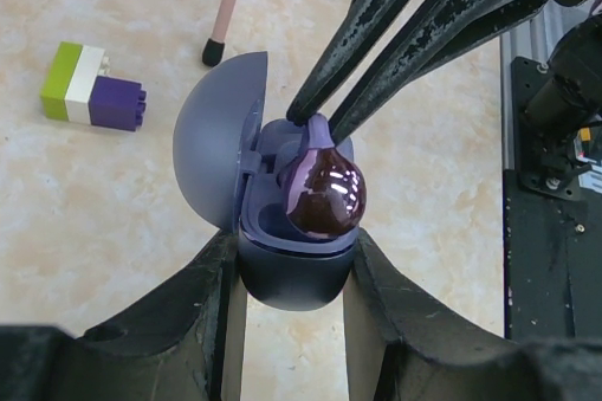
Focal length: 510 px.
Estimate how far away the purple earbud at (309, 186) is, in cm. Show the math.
Real size: about 1.6 cm
Opposite edges: (285, 203), (350, 160)
Size in pixels = sqrt((350 - 285)^2 + (203 - 160)^2) = 78 px
Depth = focal length * real size / size in pixels = 510 * 1.6 / 78 = 10.5 cm
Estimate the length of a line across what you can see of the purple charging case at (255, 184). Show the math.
Real size: about 5.9 cm
Opposite edges: (201, 79), (319, 306)
Size in pixels = sqrt((319 - 201)^2 + (306 - 79)^2) = 256 px
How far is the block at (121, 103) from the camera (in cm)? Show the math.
Real size: about 4.6 cm
Opposite edges: (89, 98), (144, 108)
Size in pixels = sqrt((144 - 89)^2 + (108 - 98)^2) = 56 px
Depth = focal length * real size / size in pixels = 510 * 4.6 / 56 = 41.9 cm
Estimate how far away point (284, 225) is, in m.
0.109
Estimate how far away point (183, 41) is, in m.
0.532
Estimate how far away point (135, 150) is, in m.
0.453
